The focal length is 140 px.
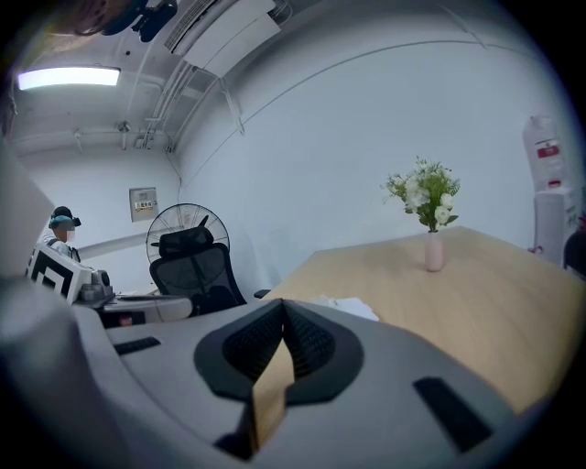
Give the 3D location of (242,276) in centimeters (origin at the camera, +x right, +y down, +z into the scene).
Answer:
(-54.9, 50.8, 159.0)

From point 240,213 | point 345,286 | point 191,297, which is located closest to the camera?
point 345,286

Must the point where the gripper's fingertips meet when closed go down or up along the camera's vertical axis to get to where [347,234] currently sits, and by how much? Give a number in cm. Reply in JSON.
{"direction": "up", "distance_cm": 5.5}

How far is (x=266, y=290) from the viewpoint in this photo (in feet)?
2.74

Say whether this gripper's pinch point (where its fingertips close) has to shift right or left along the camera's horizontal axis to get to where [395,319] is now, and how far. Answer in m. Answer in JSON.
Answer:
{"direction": "right", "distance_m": 0.240}

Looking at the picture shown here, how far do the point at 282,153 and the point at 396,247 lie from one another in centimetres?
102.3

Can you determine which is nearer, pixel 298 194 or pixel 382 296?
pixel 382 296

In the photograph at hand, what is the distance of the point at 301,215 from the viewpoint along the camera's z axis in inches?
41.02

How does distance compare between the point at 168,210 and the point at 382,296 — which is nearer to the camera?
the point at 382,296

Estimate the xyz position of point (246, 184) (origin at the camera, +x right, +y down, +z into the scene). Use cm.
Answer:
(-39.6, -48.3, 127.0)

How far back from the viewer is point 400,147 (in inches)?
23.98

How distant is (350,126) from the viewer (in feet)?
2.38

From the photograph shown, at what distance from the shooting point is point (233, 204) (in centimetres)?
142.5

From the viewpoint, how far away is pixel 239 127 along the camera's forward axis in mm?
1178

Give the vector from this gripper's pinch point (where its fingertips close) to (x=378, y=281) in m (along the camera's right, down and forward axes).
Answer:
(0.303, 0.102, 0.283)

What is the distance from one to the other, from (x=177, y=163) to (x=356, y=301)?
3.19 metres

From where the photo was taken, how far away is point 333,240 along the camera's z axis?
3.123 ft

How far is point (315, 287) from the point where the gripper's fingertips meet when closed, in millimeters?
428

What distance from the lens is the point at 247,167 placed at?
122.4cm

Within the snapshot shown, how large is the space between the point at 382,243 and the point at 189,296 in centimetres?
119.6

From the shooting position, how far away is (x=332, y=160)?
839 millimetres

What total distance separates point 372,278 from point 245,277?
1422 mm

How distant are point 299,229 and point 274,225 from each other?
0.809ft

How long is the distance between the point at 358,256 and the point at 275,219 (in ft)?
2.44

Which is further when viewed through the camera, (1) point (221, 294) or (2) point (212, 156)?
(2) point (212, 156)

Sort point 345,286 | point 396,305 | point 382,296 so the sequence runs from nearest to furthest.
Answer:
point 396,305 < point 382,296 < point 345,286

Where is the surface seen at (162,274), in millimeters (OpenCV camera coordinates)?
(-725, 233, 623)
